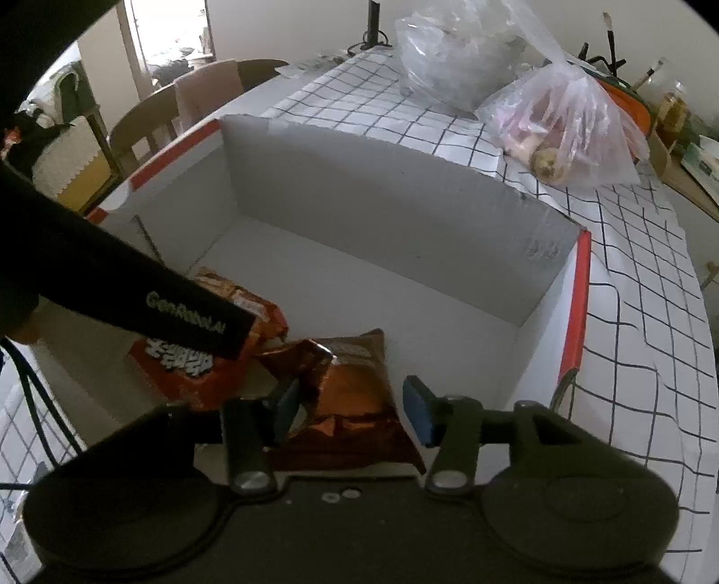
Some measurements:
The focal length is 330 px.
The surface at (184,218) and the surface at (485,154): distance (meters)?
About 0.346 m, straight-line.
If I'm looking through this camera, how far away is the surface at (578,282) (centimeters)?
The depth is 13.5 cm.
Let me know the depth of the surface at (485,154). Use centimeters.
36.5 cm, roughly.
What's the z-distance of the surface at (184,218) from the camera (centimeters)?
Looks like 24.0 cm.
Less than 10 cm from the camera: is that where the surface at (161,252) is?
No
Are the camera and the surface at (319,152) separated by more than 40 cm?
No
